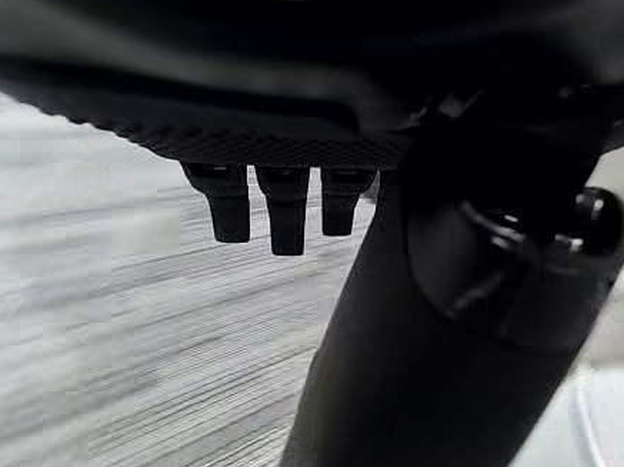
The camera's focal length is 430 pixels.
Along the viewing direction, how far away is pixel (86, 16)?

It's about 0.064 m away.

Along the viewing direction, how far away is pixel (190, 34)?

It's about 0.065 m away.

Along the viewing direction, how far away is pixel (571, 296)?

It's about 0.064 m away.

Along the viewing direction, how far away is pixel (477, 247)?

It's about 0.065 m away.

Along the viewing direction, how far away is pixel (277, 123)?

It's about 0.064 m away.

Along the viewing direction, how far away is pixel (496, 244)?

It's about 0.064 m away.

